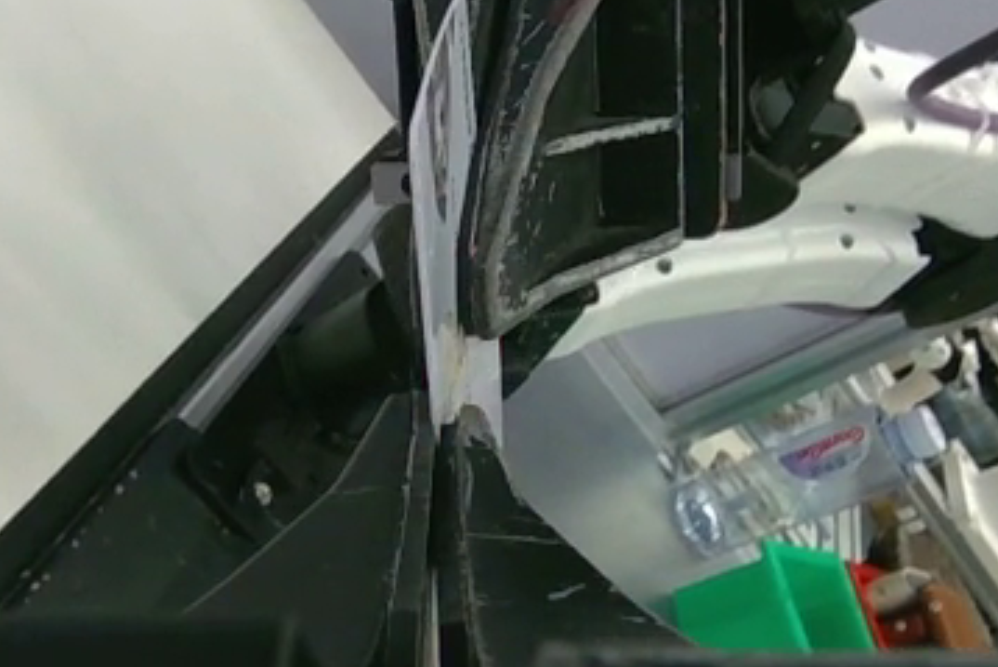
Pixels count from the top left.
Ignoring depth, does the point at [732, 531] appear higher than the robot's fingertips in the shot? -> No.
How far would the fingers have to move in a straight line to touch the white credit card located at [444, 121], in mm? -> I'd put it at 47 mm.
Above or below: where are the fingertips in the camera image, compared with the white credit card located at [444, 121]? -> In the camera image, the fingertips are below the white credit card located at [444, 121].
